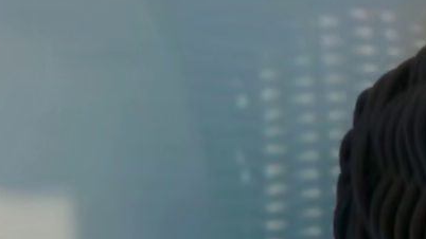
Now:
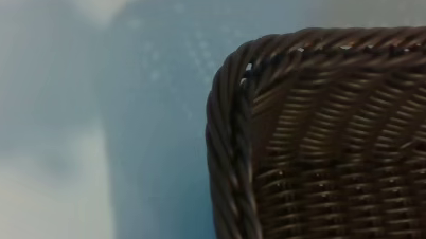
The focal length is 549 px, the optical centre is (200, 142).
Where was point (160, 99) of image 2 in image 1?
[260, 0]
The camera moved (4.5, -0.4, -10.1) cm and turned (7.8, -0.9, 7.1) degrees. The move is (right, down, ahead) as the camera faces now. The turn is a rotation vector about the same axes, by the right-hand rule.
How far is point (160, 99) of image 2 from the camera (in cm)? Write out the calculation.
In image 1: (260, 0)
Lens distortion: small
Corrected for the turn = (260, 0) rotated by (-7.8, 0.9, -7.1) degrees = (254, 71)
Shift in x = 254 - 160 = 94 px
Pixels from centre = 254 - 200 = 54 px
Depth = (focal length · move right - pixels from centre · move ahead) / shift = (549 · 4.5 - 54 · (-10.1)) / 94 = (2470.5 - (-545.4)) / 94 = 3015.9 / 94 = 32.1 cm
